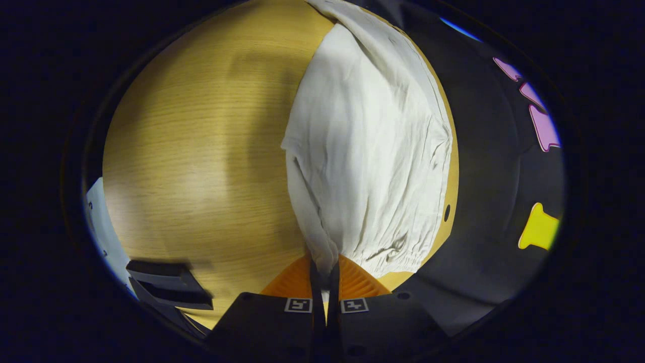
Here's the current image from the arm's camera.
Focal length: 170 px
Please tell me the depth of the counter at (x=202, y=151) as seen from the camera. Answer in centimeters. Use a full sentence.
=> The camera's distance to the counter at (x=202, y=151) comes out to 8.6 centimeters.
How far are the counter at (x=202, y=151) and the spot at (x=389, y=195) from each other, in centimeters? Use a full sentence.
=> As the crow flies, the counter at (x=202, y=151) to the spot at (x=389, y=195) is 19.6 centimeters.
What is the distance between the camera and the spot at (x=208, y=265), in centimeters? Use a full sentence.
=> The camera depth at the spot at (x=208, y=265) is 9.1 centimeters.
closer one? the spot at (x=389, y=195) / the spot at (x=275, y=138)
Use a full sentence.
=> Out of the spot at (x=389, y=195) and the spot at (x=275, y=138), closest to the camera is the spot at (x=275, y=138).
What is the true 3D distance from the spot at (x=230, y=154) to the spot at (x=275, y=138), in centimeters? Use a full sentence.
=> The spot at (x=275, y=138) lies at a distance from the spot at (x=230, y=154) of about 3.6 centimeters.
How far off is the spot at (x=218, y=107) from whoever took this picture, in centimeters? Use a full sentence.
=> Seen from the camera, the spot at (x=218, y=107) lies at a depth of 8.5 centimeters.
